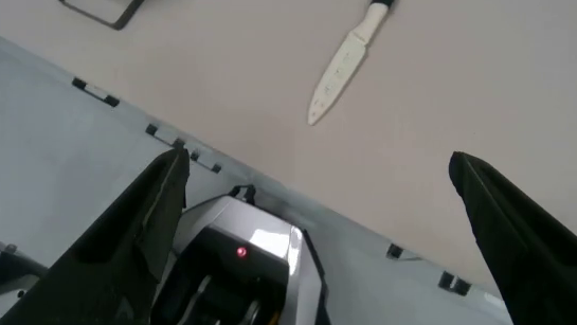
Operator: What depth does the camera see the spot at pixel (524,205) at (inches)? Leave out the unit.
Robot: 4
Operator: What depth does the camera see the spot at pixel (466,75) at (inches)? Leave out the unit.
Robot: 14
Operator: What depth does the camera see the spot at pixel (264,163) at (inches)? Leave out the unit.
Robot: 15
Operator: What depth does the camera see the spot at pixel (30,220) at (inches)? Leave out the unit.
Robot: 52
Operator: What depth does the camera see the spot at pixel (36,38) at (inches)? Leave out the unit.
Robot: 19
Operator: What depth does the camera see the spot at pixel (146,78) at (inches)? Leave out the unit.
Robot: 17
